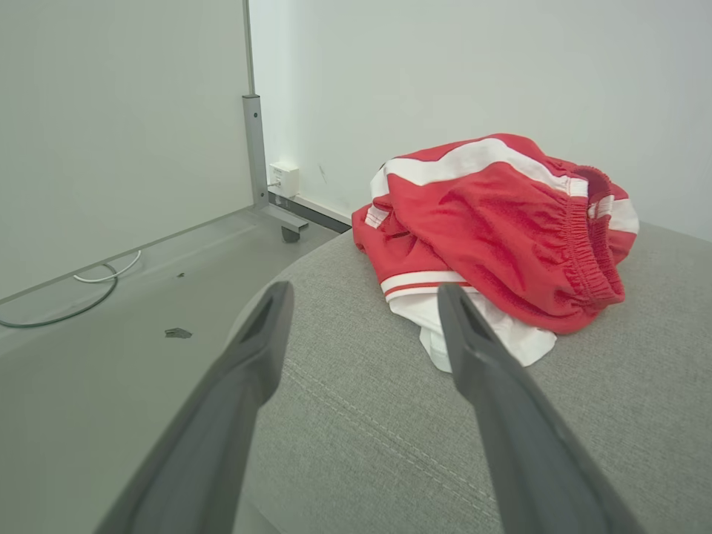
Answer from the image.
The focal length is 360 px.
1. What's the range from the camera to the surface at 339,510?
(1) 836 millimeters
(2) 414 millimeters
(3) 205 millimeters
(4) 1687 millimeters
3
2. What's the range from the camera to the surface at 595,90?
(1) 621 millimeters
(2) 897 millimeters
1
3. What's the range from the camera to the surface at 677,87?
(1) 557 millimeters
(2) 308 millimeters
1
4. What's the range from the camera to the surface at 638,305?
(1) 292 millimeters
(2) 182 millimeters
1
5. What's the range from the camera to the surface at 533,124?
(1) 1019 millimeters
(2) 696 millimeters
2
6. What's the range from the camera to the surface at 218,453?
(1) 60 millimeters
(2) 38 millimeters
1
